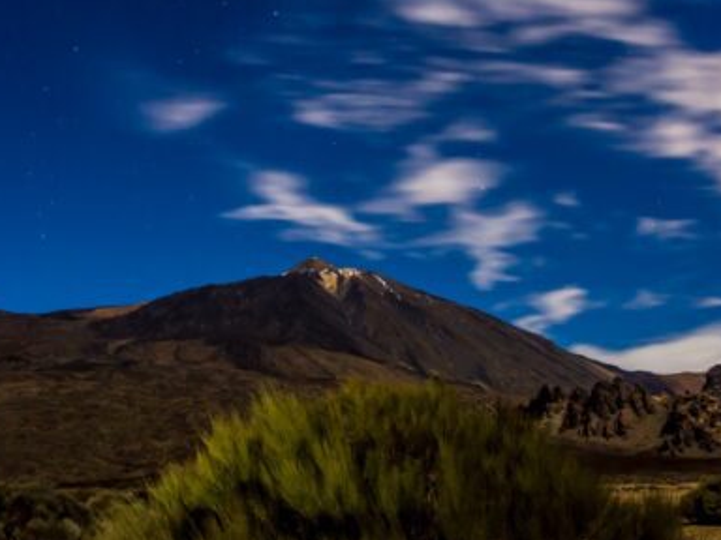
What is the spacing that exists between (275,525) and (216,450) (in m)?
0.87

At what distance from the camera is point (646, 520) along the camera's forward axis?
5.72m

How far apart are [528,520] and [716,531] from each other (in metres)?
19.5

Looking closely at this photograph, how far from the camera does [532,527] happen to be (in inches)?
203

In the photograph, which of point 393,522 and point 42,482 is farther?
point 42,482

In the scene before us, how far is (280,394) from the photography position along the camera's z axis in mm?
6707

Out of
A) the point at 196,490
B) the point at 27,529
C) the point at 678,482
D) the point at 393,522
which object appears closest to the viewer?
the point at 393,522

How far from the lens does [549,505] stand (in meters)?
5.34

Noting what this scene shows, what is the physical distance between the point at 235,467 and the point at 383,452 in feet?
3.50

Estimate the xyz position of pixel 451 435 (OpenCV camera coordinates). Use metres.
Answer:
(0.58, 1.06, 5.82)

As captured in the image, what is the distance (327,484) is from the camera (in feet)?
17.7

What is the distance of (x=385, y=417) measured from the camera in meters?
6.04

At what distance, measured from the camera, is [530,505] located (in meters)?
5.33

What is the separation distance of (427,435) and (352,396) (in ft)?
2.35

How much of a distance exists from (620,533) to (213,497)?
2.58 m

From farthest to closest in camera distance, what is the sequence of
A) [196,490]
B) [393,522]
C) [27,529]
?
1. [27,529]
2. [196,490]
3. [393,522]

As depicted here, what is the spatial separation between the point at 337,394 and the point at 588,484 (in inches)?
72.9

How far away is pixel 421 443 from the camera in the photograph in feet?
19.2

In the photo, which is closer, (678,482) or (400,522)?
(400,522)

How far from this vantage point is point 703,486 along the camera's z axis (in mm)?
24989

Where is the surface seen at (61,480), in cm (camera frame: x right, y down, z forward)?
(-2591, 1836, 8062)

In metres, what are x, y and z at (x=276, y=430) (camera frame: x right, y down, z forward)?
(-0.56, 1.08, 6.16)

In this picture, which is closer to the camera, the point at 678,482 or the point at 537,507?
the point at 537,507
